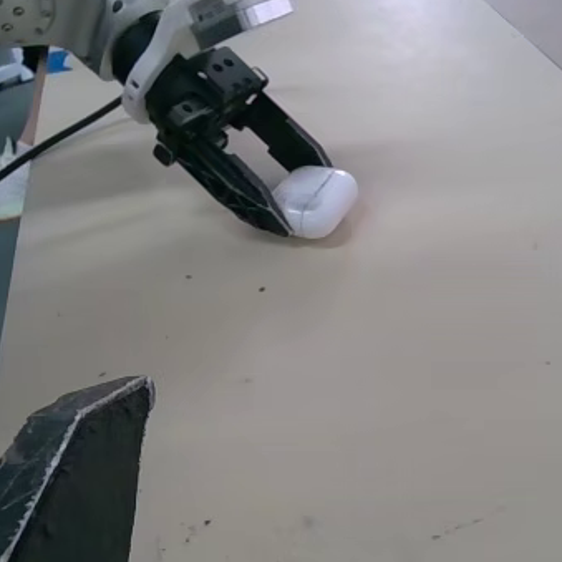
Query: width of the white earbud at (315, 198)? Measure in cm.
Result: About 4.4cm
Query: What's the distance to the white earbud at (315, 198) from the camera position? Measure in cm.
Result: About 34.4cm
